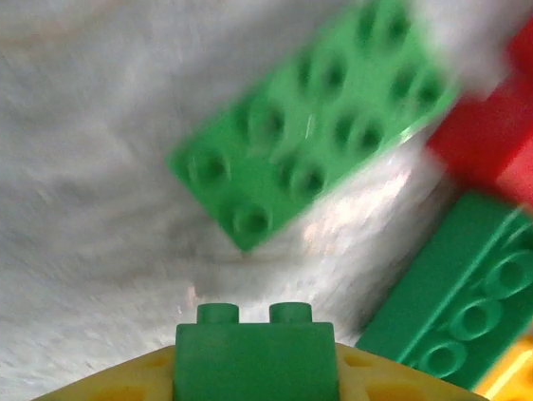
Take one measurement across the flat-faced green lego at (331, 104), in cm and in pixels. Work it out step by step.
Real span ≈ 6.1 cm
Edge pixels: (199, 200), (421, 40)
Span in pixels = √((421 − 199)² + (200 − 40)²) = 274 px
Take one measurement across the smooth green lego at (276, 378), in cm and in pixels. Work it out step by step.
Real span ≈ 3.1 cm
Edge pixels: (174, 378), (338, 378)
Span in pixels = 338 − 174 = 164 px
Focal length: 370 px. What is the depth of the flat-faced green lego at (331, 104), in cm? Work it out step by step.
Depth = focal length × real span / span in pixels = 370 × 6.1 / 274 = 8.2 cm
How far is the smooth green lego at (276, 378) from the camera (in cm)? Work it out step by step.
Depth = focal length × real span / span in pixels = 370 × 3.1 / 164 = 7.0 cm
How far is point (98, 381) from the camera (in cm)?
7.1
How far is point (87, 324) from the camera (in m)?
0.118
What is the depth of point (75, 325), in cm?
11.7
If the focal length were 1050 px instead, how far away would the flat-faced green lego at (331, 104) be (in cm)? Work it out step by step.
Depth = focal length × real span / span in pixels = 1050 × 6.1 / 274 = 23.4 cm
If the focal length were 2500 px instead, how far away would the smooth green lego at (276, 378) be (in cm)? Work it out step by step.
Depth = focal length × real span / span in pixels = 2500 × 3.1 / 164 = 47.3 cm
